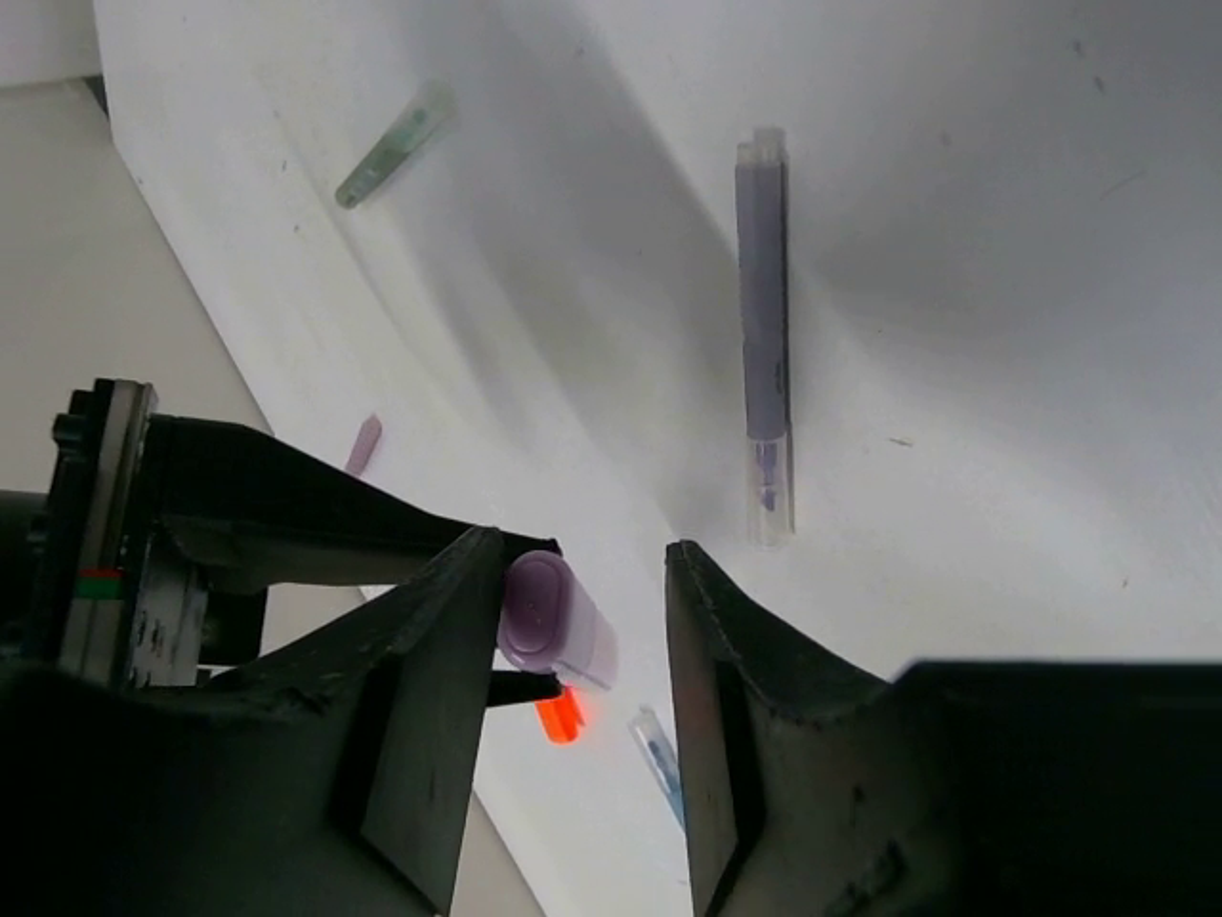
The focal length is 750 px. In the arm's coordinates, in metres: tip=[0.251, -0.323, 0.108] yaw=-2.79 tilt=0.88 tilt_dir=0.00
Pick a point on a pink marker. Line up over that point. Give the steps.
Pink marker: at (554, 629)
Going straight down, the gripper lands at: (852, 398)
Gap right in the image ≈ 0.006 m (as if seen from straight overhead; perspective puts the point's pixel left of the landing spot)
Gap up in the image ≈ -0.011 m
Image right, in the arm's axes = (cos(yaw), sin(yaw)) = (cos(-2.79), sin(-2.79)) = (-0.939, -0.344)
Image up, in the arm's axes = (-sin(yaw), cos(yaw)) = (0.344, -0.939)
Move = gap right * image right + gap up * image up = 0.006 * (-0.939, -0.344) + (-0.011) * (0.344, -0.939) = (-0.009, 0.008) m
New position = tip + move = (0.251, -0.323) + (-0.009, 0.008) = (0.242, -0.315) m
Distance to move = sqrt((-0.009)^2 + 0.008^2) = 0.012 m
Lined up already (within 0.02 m)? 0.012 < 0.02, so yes
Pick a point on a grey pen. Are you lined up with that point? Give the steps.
Grey pen: at (760, 157)
Going straight down, the gripper lands at: (852, 398)
Gap right in the image ≈ -0.033 m
Gap up in the image ≈ 0.057 m
Image right, in the arm's axes = (cos(yaw), sin(yaw)) = (cos(-2.79), sin(-2.79)) = (-0.939, -0.344)
Image up, in the arm's axes = (-sin(yaw), cos(yaw)) = (0.344, -0.939)
Move = gap right * image right + gap up * image up = -0.033 * (-0.939, -0.344) + 0.057 * (0.344, -0.939) = (0.051, -0.042) m
New position = tip + move = (0.251, -0.323) + (0.051, -0.042) = (0.302, -0.365) m
Distance to move = sqrt(0.051^2 + (-0.042)^2) = 0.066 m
Lined up (within 0.02 m)? 0.066 >= 0.02, so no
